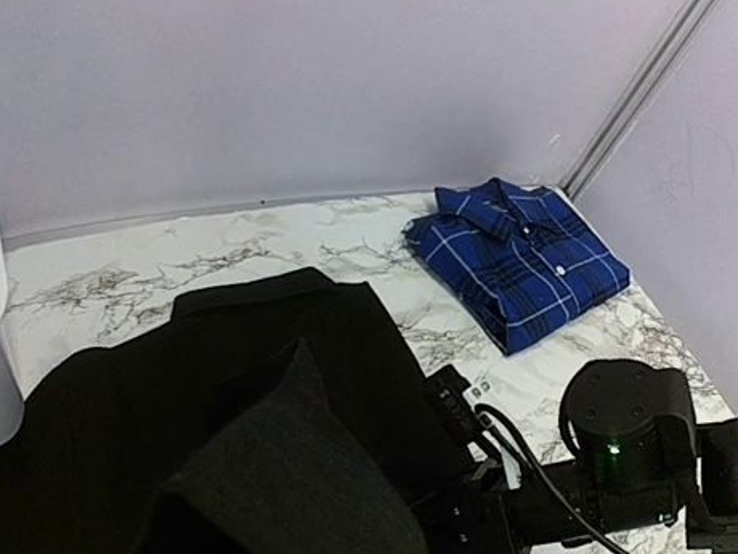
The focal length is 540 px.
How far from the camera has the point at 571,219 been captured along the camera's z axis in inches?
29.20

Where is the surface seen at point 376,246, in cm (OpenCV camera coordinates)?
(0.8, -3.5, 62.7)

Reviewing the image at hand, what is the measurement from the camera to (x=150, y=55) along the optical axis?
0.426 metres

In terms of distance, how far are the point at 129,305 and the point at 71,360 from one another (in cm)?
8.4

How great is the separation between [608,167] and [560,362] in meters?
0.424

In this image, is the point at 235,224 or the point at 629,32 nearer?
the point at 235,224

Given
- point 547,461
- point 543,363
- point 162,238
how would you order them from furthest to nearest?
1. point 543,363
2. point 162,238
3. point 547,461

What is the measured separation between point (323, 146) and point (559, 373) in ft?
1.222

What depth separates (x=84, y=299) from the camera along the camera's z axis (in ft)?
1.521

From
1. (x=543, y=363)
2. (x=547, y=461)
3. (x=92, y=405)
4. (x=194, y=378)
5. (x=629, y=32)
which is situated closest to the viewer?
(x=92, y=405)

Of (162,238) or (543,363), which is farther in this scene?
(543,363)

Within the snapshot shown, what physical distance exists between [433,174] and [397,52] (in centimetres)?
22.4

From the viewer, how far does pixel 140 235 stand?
53.4cm

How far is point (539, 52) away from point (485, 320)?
1.138 ft

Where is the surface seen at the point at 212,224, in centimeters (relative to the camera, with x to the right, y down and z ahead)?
(-17.0, -5.9, 57.3)

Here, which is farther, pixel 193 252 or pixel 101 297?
pixel 193 252

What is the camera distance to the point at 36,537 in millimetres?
310

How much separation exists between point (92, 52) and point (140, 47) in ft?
0.140

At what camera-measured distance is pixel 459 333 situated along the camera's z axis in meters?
0.574

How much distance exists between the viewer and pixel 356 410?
0.466 metres

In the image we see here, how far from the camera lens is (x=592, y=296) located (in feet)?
2.100

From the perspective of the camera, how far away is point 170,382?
431 millimetres

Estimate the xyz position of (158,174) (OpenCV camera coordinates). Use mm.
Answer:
(-220, -108, 531)
